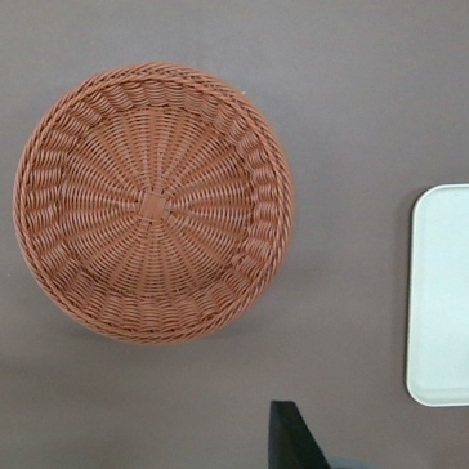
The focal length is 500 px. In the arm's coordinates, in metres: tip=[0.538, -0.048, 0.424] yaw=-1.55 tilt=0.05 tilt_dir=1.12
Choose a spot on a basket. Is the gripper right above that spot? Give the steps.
Basket: pixel (153, 200)
Where the gripper would land: (165, 242)
Gap right in the image ≈ -0.013 m
Gap up in the image ≈ 0.047 m
Image right, in the arm's axes = (cos(yaw), sin(yaw)) = (cos(-1.55), sin(-1.55)) = (0.021, -1.000)
Image up, in the arm's axes = (-sin(yaw), cos(yaw)) = (1.000, 0.021)
Move = gap right × image right + gap up × image up = -0.013 × (0.021, -1.000) + 0.047 × (1.000, 0.021) = (0.047, 0.014) m
New position = tip + move = (0.538, -0.048) + (0.047, 0.014) = (0.585, -0.034) m
Length of the move = √(0.047² + 0.014²) = 0.049 m
Lined up (within 0.02 m)? 0.049 ≥ 0.02, so no
